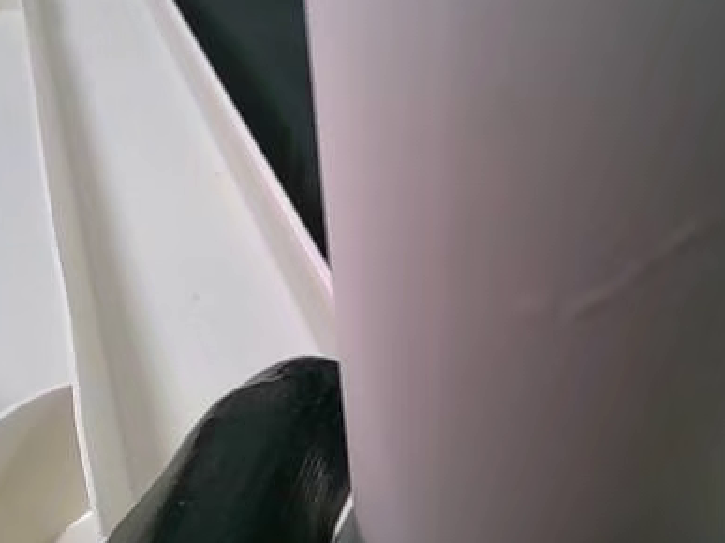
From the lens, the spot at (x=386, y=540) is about 0.06 metres away.
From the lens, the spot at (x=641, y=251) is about 0.04 metres away.
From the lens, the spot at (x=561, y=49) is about 0.04 metres away.
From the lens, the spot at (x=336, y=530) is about 0.07 metres away.
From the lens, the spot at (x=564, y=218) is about 0.04 metres away.
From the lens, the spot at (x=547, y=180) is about 0.04 metres away.
